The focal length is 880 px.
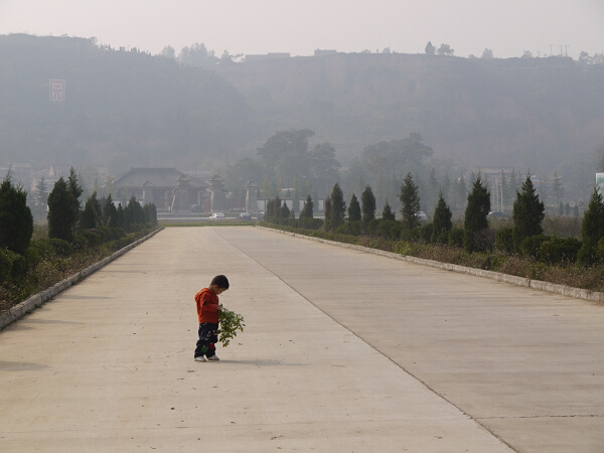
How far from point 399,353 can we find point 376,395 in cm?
241

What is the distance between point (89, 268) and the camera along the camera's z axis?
24.8 m

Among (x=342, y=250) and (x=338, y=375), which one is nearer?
(x=338, y=375)

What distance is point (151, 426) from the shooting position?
7105mm

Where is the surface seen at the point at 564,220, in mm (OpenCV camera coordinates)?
(14781, -312, 49688)

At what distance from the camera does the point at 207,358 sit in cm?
1012

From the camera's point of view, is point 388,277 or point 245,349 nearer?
point 245,349

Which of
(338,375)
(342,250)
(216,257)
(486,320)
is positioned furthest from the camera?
(342,250)

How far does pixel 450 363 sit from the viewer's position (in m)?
9.84

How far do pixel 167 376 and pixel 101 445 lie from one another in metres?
2.69

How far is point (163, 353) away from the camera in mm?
10688

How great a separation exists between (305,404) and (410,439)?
56.9 inches

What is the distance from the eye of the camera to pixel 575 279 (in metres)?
17.4

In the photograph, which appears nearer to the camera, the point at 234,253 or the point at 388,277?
the point at 388,277

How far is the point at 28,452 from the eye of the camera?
6355 millimetres

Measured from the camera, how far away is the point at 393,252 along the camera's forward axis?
110 ft

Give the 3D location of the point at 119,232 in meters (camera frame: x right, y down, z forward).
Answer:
(-9.58, 0.29, 46.22)

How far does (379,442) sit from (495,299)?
10705mm

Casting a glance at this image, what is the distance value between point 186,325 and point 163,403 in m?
5.36

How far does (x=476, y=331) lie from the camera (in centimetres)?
1235

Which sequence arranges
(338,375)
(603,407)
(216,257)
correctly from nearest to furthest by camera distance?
(603,407)
(338,375)
(216,257)

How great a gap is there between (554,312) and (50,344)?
808cm

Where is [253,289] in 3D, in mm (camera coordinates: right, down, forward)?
(-1072, 1382, 19359)
